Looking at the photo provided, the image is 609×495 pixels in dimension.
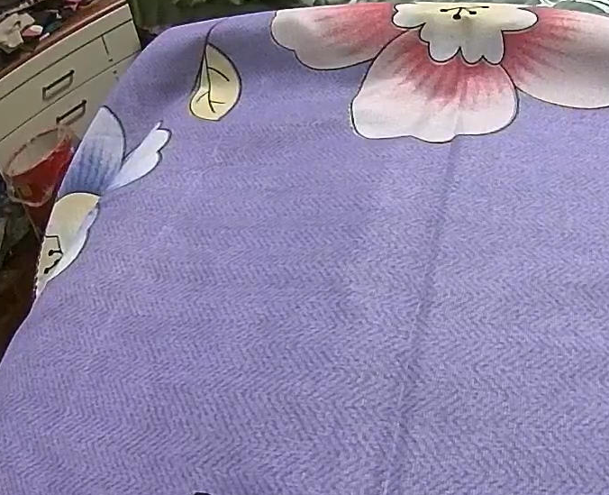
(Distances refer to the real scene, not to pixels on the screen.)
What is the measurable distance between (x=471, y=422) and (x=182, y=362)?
0.079 metres

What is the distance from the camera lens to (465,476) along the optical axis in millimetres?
108

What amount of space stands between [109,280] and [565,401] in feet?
0.479

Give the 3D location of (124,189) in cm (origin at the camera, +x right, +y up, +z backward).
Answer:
(-7.4, 2.5, -21.8)

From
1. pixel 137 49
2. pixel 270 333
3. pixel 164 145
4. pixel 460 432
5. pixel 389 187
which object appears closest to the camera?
pixel 460 432

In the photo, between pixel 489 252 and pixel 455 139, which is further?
pixel 455 139

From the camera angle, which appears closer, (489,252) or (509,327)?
(509,327)

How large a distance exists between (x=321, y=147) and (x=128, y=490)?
0.448 ft

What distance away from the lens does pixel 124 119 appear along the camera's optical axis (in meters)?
0.268

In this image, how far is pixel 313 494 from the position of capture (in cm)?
11.4

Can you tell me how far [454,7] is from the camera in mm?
237

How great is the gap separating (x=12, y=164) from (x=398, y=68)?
1.570 meters

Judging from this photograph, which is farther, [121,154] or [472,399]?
[121,154]

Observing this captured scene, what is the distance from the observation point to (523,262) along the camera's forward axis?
0.488 ft

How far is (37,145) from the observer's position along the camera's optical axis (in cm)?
151.5

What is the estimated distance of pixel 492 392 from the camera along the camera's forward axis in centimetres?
12.1

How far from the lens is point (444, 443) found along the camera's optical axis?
0.115 meters

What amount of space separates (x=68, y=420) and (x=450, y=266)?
0.119 meters

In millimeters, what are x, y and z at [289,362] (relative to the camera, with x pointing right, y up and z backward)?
(-4, -29, -141)

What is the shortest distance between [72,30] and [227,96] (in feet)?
5.051

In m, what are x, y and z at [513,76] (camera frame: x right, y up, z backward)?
(0.084, 0.076, -0.219)

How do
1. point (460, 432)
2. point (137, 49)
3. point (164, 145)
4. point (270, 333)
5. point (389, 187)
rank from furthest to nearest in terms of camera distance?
1. point (137, 49)
2. point (164, 145)
3. point (389, 187)
4. point (270, 333)
5. point (460, 432)

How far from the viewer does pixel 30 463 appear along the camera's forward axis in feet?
0.452
